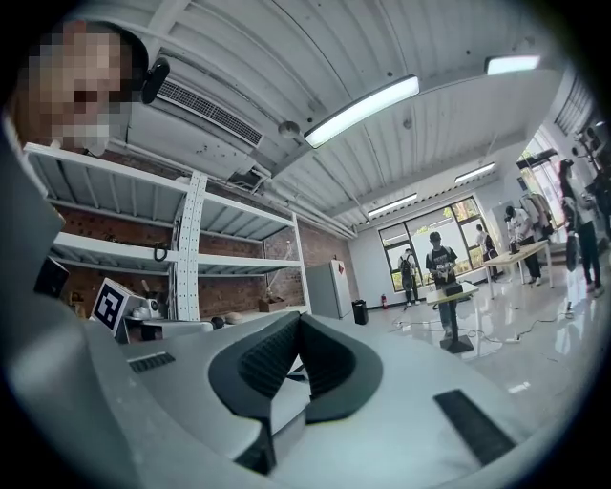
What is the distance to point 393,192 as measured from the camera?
8.668ft

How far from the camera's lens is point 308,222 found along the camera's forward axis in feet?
10.48

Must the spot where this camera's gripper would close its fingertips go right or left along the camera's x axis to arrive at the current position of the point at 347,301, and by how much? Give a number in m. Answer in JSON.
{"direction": "right", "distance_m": 0.736}

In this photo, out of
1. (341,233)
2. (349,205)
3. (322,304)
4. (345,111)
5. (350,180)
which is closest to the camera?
(345,111)

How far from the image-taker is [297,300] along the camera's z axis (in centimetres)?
217.4

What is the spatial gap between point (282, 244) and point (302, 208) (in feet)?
2.61

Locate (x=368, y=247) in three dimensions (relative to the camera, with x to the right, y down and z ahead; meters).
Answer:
(2.344, 0.165, 4.688)

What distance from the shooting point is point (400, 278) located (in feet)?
13.28

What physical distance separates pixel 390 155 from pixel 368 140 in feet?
2.00

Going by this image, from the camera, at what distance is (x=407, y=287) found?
338.7cm

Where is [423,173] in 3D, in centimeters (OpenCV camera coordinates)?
(251.9, -143.4, 226.8)

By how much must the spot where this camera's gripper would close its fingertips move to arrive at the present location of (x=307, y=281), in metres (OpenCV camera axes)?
(0.122, 0.572, 2.203)

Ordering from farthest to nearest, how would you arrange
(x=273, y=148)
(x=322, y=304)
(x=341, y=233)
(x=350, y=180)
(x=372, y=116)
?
(x=341, y=233), (x=350, y=180), (x=322, y=304), (x=273, y=148), (x=372, y=116)

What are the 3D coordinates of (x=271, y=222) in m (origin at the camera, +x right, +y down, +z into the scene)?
(-0.286, -0.206, 1.387)

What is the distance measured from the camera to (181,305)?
0.55m

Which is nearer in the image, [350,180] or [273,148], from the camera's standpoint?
[273,148]

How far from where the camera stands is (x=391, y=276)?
13.779ft

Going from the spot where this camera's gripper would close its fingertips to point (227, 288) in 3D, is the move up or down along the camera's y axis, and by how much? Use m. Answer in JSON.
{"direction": "down", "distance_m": 0.428}

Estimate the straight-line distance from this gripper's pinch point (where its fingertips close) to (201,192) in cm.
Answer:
101.4

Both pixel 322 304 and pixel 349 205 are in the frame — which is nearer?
pixel 322 304

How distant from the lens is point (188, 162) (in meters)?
1.19

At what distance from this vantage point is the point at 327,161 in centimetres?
201.8

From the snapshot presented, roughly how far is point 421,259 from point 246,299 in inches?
194.16

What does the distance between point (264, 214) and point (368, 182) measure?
7.923ft

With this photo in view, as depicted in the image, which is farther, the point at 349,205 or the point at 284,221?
the point at 349,205

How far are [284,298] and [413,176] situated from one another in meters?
3.40

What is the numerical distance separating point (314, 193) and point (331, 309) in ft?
6.98
